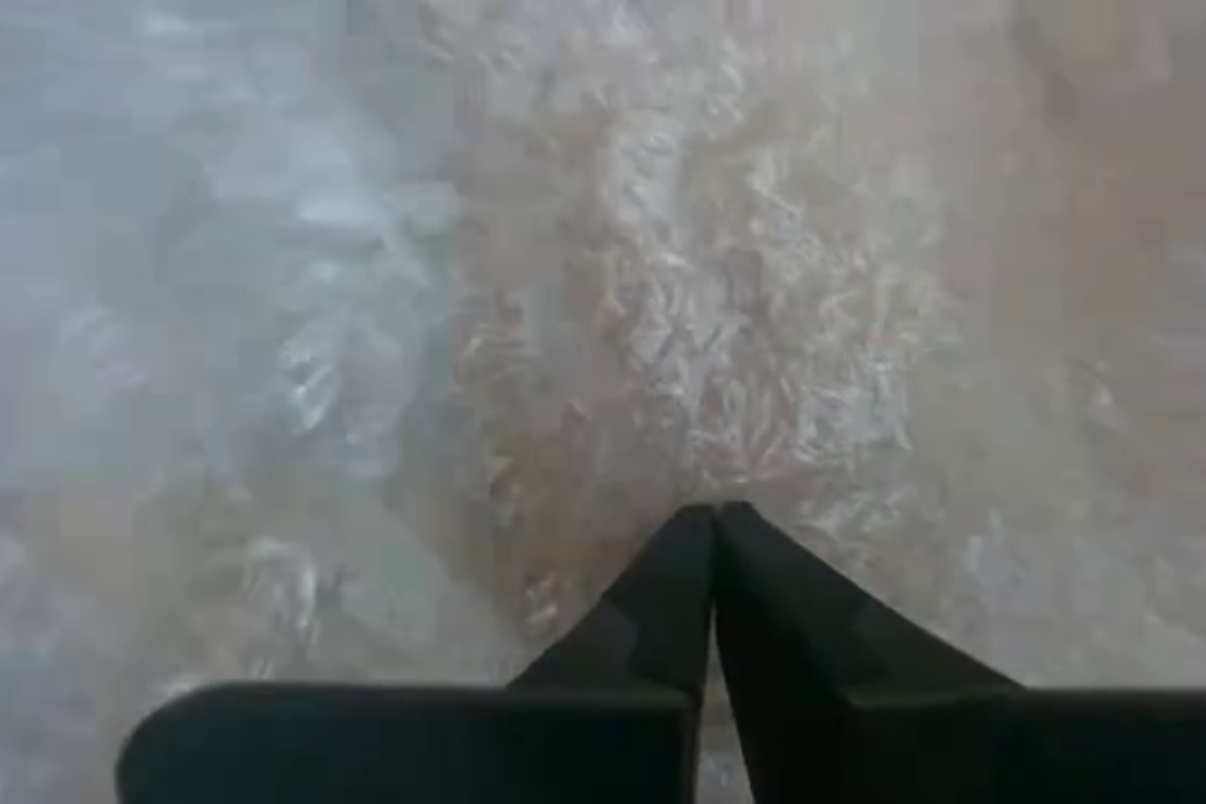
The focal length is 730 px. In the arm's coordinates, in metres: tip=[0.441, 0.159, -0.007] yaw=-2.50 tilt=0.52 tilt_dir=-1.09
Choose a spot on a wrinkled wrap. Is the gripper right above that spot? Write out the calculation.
Wrinkled wrap: at (677, 336)
Going straight down, the gripper lands at: (707, 529)
Gap right in the picture ≈ -0.005 m
Gap up in the picture ≈ 0.029 m
Picture right, in the arm's axes = (cos(yaw), sin(yaw)) = (cos(-2.50), sin(-2.50)) = (-0.801, -0.598)
Picture up, in the arm's axes = (-sin(yaw), cos(yaw)) = (0.598, -0.801)
Move = gap right * picture right + gap up * picture up = -0.005 * (-0.801, -0.598) + 0.029 * (0.598, -0.801) = (0.021, -0.020) m
Target = tip + move = (0.441, 0.159) + (0.021, -0.020) = (0.462, 0.139) m
Distance to move = sqrt(0.021^2 + (-0.020)^2) = 0.029 m
Lined up (within 0.02 m)? 0.029 >= 0.02, so no
